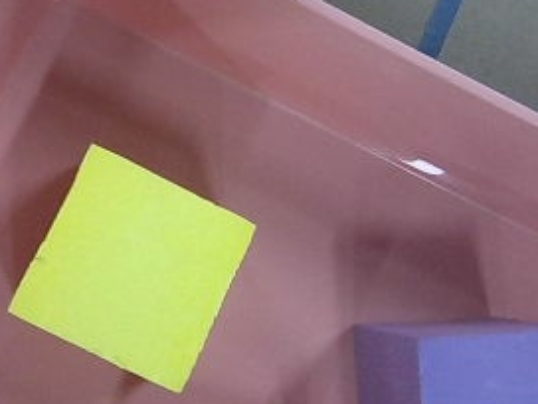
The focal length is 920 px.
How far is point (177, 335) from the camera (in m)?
0.299
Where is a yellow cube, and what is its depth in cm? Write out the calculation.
Position in the image: (131, 272)
Edges: (94, 352), (177, 185)
Size in pixels = √((177 - 94)² + (352 - 185)²) = 186 px
Actual size ≈ 6.0 cm
Depth = focal length × actual size / size in pixels = 920 × 6.0 / 186 = 29.7 cm
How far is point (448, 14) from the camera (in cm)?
39.7
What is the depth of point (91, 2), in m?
0.362
